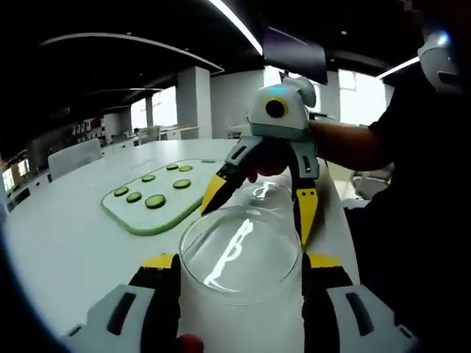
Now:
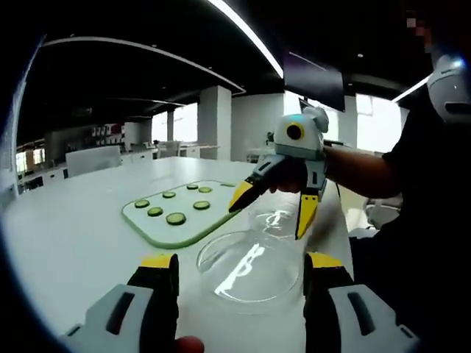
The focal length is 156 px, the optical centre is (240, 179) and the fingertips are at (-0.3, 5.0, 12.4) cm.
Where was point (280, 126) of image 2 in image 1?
[256, 103]
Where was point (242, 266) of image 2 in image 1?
[231, 247]
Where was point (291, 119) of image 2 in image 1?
[271, 93]
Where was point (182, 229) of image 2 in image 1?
[162, 211]
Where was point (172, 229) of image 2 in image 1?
[152, 214]
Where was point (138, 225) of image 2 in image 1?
[117, 214]
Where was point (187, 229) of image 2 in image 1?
[167, 211]
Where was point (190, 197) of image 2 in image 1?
[170, 177]
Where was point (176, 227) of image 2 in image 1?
[155, 211]
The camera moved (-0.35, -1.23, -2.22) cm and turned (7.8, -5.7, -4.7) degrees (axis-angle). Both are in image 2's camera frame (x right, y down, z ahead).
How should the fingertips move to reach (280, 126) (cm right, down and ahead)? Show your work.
Same point in image 1: (256, 103)
Lens distortion: small
Without the rotation = (256, 103) rotated by (-7.8, 5.7, 4.7) degrees = (276, 129)
Shift in x = 276 - 280 = -4 px, too small to triangulate
Depth by eye ≈ 22.2 cm
Right of the camera ≈ 5.9 cm
Down from the camera ≈ -8.0 cm
Offset = (right, down, depth) - fingertips = (5.9, -8.0, 22.2) - (-0.3, 5.0, 12.4) = (6.2, -13.0, 9.8) cm
If I closed now, would that point be between the fingertips? no
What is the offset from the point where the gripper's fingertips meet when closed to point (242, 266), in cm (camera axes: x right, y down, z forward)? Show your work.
Same point in image 1: (231, 247)
Lens distortion: too large to triangulate
Depth by eye ≈ 15.2 cm
Right of the camera ≈ 0.1 cm
Down from the camera ≈ 9.5 cm
Offset = (right, down, depth) - fingertips = (0.1, 9.5, 15.2) - (-0.3, 5.0, 12.4) = (0.4, 4.5, 2.8) cm
If I closed now, would that point be between the fingertips? no
